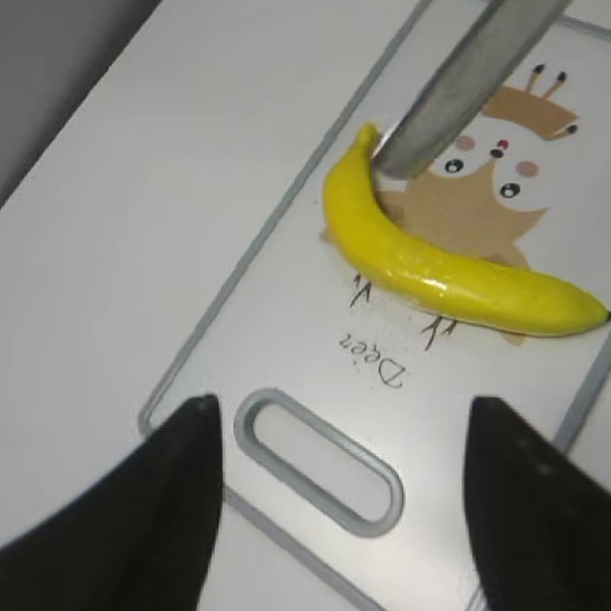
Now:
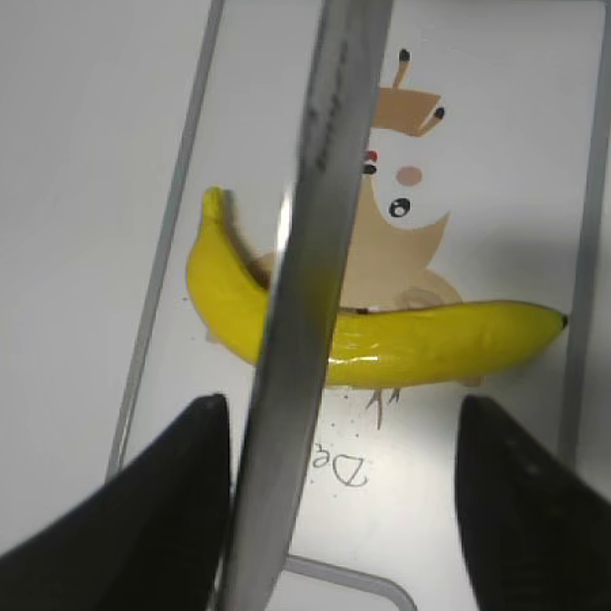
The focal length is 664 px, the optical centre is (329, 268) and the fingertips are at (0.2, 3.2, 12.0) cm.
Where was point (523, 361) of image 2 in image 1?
[563, 335]
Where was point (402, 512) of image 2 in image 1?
[420, 418]
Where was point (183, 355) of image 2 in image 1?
[297, 248]
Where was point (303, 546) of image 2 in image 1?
[333, 416]
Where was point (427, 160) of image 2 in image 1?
[547, 162]
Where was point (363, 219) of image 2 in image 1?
[476, 188]
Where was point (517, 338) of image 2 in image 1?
[564, 313]
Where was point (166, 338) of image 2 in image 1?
[290, 229]
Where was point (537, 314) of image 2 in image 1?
[587, 301]
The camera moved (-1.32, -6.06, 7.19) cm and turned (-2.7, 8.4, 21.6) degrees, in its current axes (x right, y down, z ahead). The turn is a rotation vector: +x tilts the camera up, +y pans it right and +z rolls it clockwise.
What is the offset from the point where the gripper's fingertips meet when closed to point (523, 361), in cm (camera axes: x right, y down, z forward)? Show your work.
Same point in image 1: (563, 335)
Lens distortion: small
Without the rotation = (563, 335) rotated by (2.7, -8.4, -21.6) degrees = (462, 233)
Disparity in y = 233 - 361 = -128 px
Pixels from centre = 233 - 268 = -35 px
Depth = (focal length * move down - pixels from centre * move ahead) / disparity = (664 * (-6.06) - (-35) * 7.19) / (-128) = (-4023.84 - (-251.65)) / (-128) = -3772.19 / (-128) = 29.5 cm
Right of the camera = (x - centre x) * depth / focal length = (523 - 329) * 29.5 / 664 = 8.6 cm
Down from the camera = (y - centre y) * depth / focal length = (361 - 268) * 29.5 / 664 = 4.1 cm
From the fingertips = (right, down, depth) - fingertips = (8.6, 4.1, 29.5) - (0.2, 3.2, 12.0) = (8.4, 0.9, 17.5) cm
Between the fingers? no
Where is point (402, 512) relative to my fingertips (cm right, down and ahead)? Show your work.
Same point in image 1: (420, 418)
Lens distortion: small
Without the rotation = (420, 418) rotated by (2.7, -8.4, -21.6) degrees = (366, 359)
Disparity in y = 359 - 512 = -153 px
Pixels from centre = 359 - 268 = 91 px
Depth = (focal length * move down - pixels from centre * move ahead) / disparity = (664 * (-6.06) - 91 * 7.19) / (-153) = (-4023.84 - 654.29) / (-153) = -4678.13 / (-153) = 30.6 cm
Right of the camera = (x - centre x) * depth / focal length = (402 - 329) * 30.6 / 664 = 3.4 cm
Down from the camera = (y - centre y) * depth / focal length = (512 - 268) * 30.6 / 664 = 11.2 cm
From the fingertips = (right, down, depth) - fingertips = (3.4, 11.2, 30.6) - (0.2, 3.2, 12.0) = (3.2, 8.0, 18.6) cm
Between the fingers? no
